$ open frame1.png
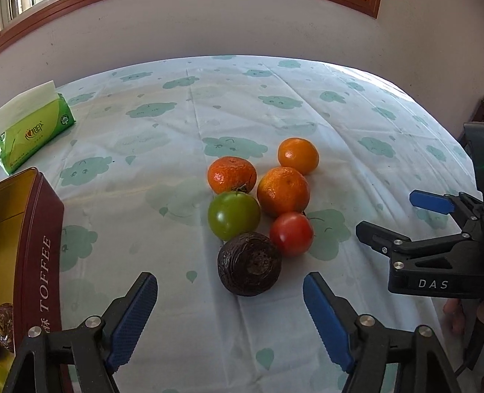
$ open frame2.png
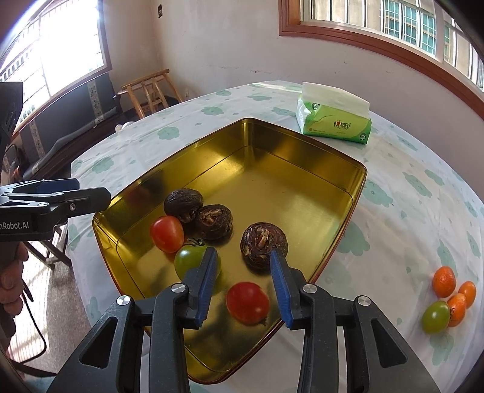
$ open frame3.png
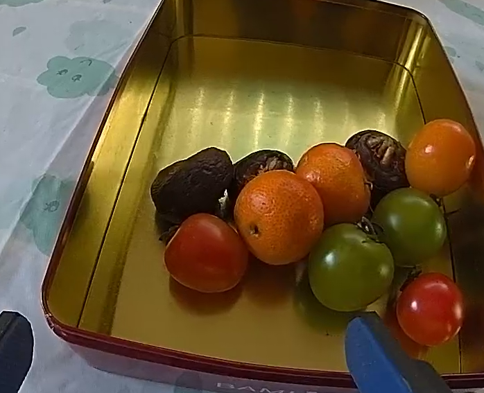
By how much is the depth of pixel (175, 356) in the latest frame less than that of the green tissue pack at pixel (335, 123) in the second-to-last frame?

14.5cm

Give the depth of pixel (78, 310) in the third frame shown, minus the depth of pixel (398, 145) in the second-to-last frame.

-13.1cm

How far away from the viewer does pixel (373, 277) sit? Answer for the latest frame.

16.9cm

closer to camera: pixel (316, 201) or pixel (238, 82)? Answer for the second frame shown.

pixel (316, 201)

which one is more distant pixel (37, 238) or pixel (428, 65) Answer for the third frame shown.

pixel (428, 65)

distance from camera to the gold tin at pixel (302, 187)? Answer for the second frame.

21.7cm

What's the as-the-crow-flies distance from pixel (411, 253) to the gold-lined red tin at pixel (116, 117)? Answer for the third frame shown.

14.9cm

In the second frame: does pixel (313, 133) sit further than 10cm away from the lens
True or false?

true

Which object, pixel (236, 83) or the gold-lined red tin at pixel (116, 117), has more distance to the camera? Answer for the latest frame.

pixel (236, 83)

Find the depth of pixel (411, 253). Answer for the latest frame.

18.2cm

